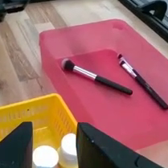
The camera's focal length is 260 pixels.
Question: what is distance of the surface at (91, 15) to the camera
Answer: 0.699 m, roughly.

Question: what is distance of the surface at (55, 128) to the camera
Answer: 0.397 m, roughly.

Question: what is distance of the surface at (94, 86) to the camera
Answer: 0.501 m, roughly.

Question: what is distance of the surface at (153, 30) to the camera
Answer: 0.680 m, roughly.

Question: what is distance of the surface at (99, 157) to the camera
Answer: 0.079 m, roughly.

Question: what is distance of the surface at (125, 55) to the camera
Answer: 0.570 m, roughly.

